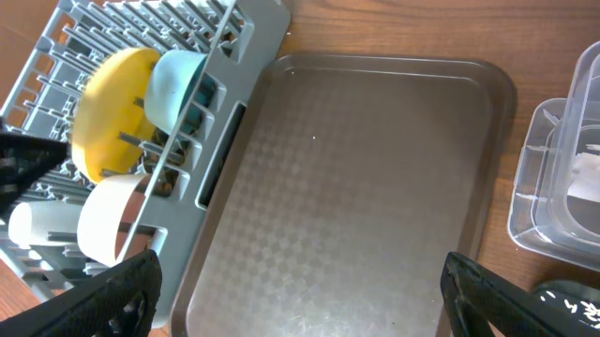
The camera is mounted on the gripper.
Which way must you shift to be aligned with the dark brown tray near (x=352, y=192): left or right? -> Right
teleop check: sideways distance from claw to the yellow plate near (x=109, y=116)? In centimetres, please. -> Left 21.2 cm
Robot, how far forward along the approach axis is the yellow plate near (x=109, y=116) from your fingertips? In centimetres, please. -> Approx. 25.7 cm
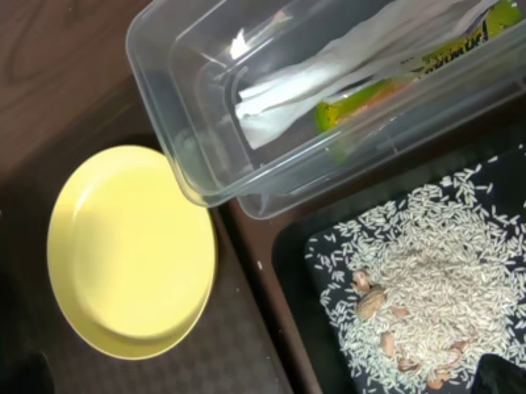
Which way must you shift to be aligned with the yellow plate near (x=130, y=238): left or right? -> Left
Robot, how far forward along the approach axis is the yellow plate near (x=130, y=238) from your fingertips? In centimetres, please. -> Approx. 27.7 cm
